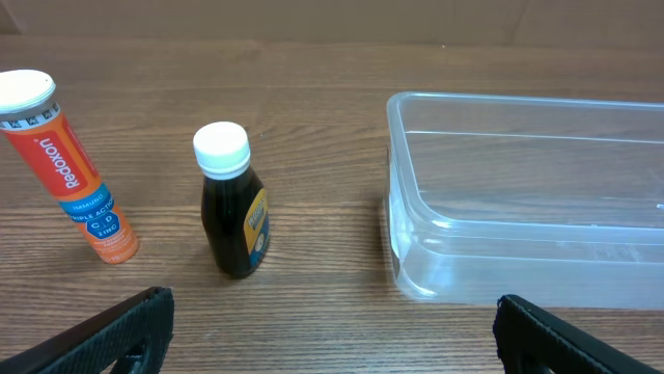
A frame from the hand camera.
Q: What is the depth value of the container at (x=524, y=202)?
A: 12.5 inches.
Q: What does the white cap at (x=222, y=151) measure across?
A: 1.1 inches.
Q: Report the depth value at the white cap at (x=222, y=151).
A: 7.1 inches.
